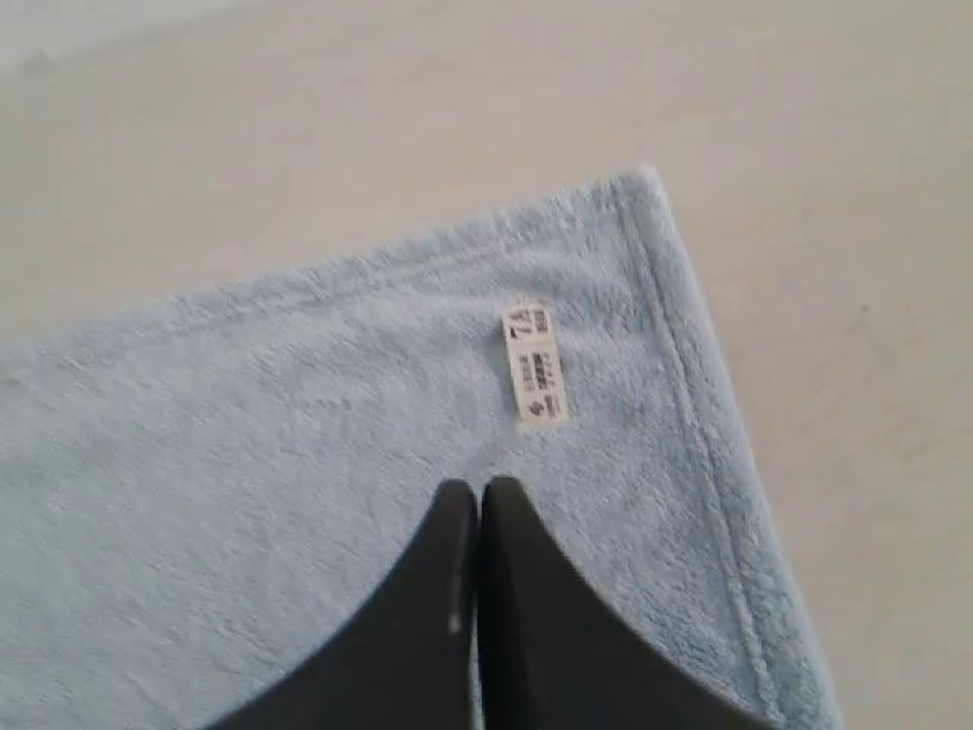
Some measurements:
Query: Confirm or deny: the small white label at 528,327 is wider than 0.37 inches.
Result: yes
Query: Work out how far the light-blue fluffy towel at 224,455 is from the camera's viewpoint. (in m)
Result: approx. 0.322 metres
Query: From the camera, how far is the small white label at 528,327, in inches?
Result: approx. 12.6 inches
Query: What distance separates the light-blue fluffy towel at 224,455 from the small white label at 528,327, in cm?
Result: approx. 14.1 centimetres
